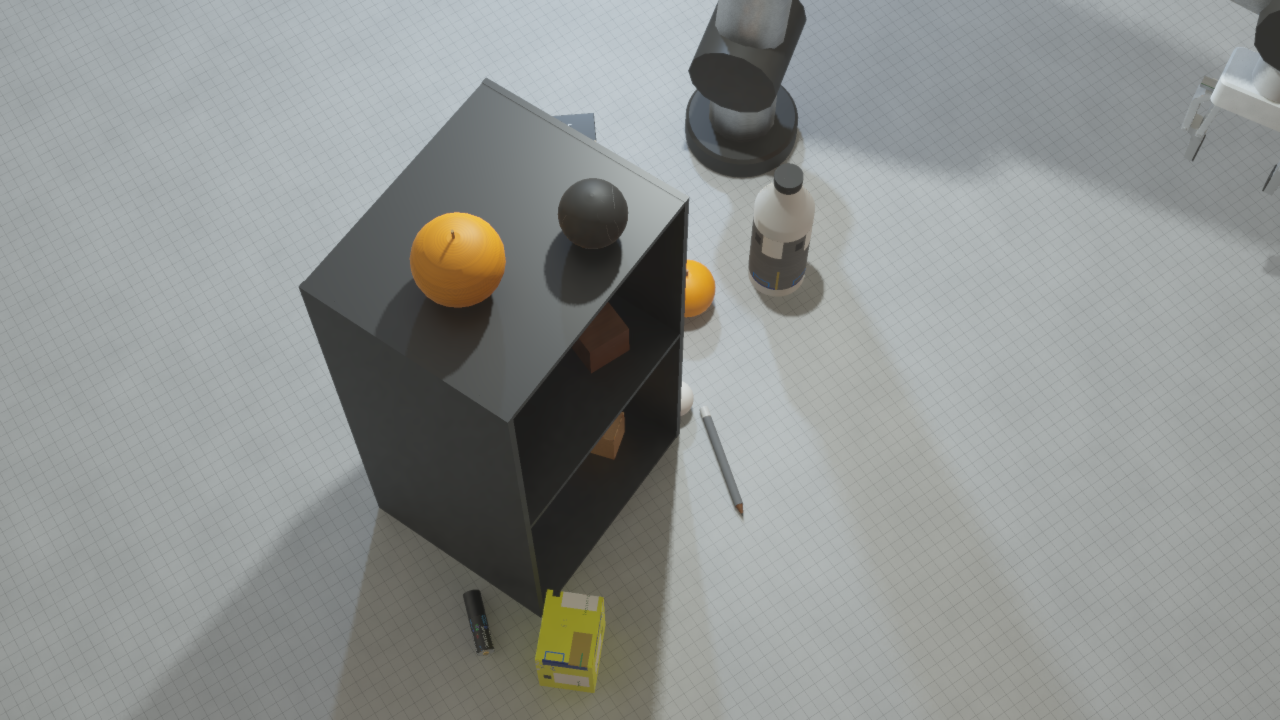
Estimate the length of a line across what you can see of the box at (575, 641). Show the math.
Real size ≈ 6.0 cm
Edges: (539, 636), (601, 646)
Size in pixels = √((601 − 539)² + (646 − 636)²) = 63 px
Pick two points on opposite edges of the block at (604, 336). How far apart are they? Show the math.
Real size ≈ 5.2 cm
Edges: (578, 356), (623, 322)
Size in pixels = √((623 − 578)² + (356 − 322)²) = 56 px
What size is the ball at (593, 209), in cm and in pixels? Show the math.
Real size ≈ 5.5 cm
Edges: (593, 178), (593, 248)
Size in pixels = 248 − 178 = 70 px
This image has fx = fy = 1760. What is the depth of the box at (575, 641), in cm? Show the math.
Distance = focal length × real size / size in pixels = 1760 × 6.0 / 63 = 167.6 cm
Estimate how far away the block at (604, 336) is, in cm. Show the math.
Distance = focal length × real size / size in pixels = 1760 × 5.2 / 56 = 163.4 cm
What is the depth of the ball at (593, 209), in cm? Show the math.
Distance = focal length × real size / size in pixels = 1760 × 5.5 / 70 = 138.3 cm
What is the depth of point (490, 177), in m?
1.459
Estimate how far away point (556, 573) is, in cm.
179.7
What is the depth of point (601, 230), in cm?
138.7
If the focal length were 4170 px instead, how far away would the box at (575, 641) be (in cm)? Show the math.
Distance = focal length × real size / size in pixels = 4170 × 6.0 / 63 = 397.1 cm
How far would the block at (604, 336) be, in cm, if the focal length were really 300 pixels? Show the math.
Distance = focal length × real size / size in pixels = 300 × 5.2 / 56 = 27.9 cm
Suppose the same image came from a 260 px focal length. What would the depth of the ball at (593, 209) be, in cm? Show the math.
Distance = focal length × real size / size in pixels = 260 × 5.5 / 70 = 20.4 cm
